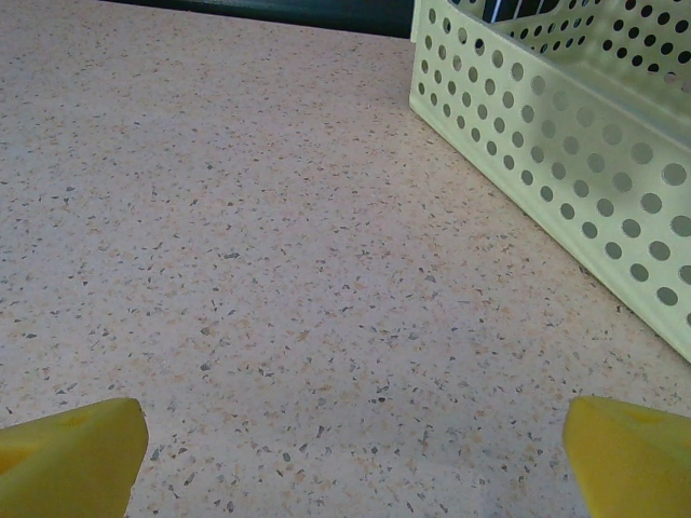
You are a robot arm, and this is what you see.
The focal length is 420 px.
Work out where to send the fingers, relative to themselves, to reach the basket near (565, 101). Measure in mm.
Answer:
99 mm to the right, 53 mm up, 139 mm forward
